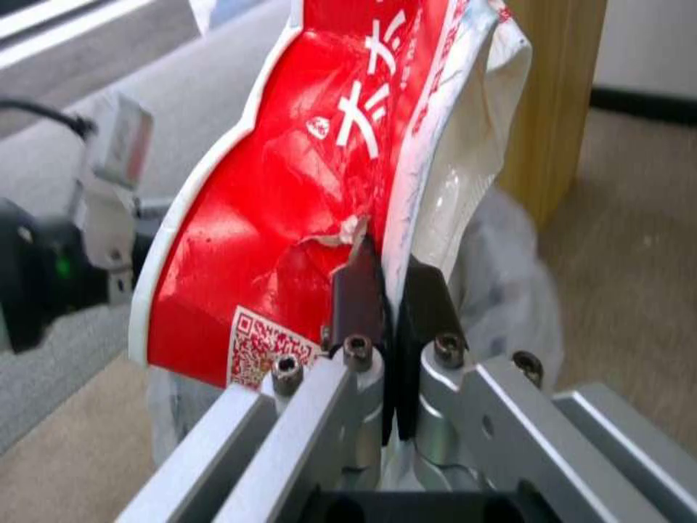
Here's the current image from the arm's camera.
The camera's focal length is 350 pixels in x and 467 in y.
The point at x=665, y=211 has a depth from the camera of 0.66 m.
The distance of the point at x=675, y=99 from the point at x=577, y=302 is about 0.56 m.
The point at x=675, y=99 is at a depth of 0.83 m.
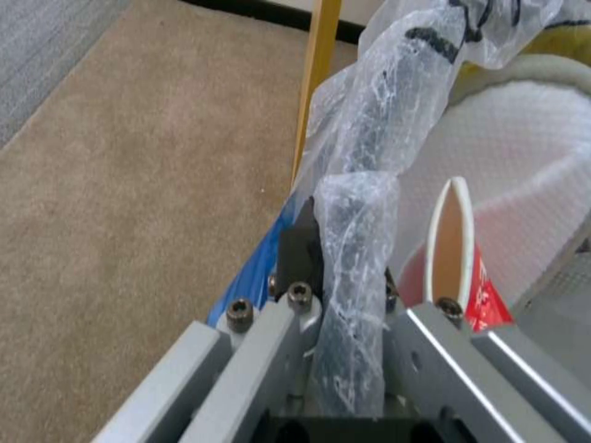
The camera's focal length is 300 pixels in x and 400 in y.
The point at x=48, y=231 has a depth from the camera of 0.48 m.
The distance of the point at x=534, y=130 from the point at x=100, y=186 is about 0.62 m.
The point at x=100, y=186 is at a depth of 0.55 m.
